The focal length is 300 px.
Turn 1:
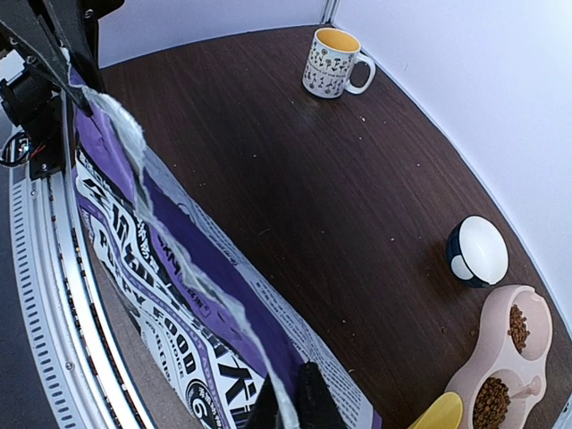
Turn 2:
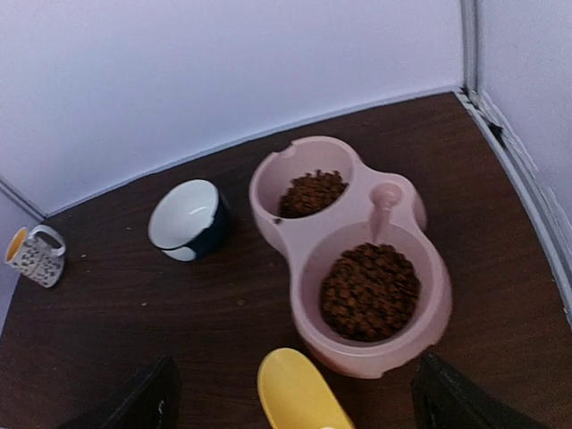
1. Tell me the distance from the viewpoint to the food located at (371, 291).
roughly 25.6 centimeters
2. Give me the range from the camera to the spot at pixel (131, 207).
roughly 54.6 centimeters
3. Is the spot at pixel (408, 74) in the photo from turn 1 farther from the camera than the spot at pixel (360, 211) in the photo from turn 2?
yes
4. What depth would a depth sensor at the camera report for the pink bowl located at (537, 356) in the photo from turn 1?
roughly 34.1 centimeters
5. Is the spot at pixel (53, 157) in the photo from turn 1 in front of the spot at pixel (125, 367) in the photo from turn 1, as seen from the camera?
no
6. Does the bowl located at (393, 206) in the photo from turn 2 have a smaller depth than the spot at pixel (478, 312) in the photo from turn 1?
yes
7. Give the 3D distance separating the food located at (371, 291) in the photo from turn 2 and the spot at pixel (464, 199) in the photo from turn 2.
roughly 16.9 centimeters
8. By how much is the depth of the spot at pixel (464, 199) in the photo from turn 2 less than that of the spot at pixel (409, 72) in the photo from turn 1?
32.3 centimeters
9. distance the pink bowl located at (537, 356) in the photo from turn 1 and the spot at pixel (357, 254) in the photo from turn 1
roughly 36.6 centimeters
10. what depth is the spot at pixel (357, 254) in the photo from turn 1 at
roughly 42.6 centimeters
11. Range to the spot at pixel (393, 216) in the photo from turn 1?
roughly 47.0 centimeters
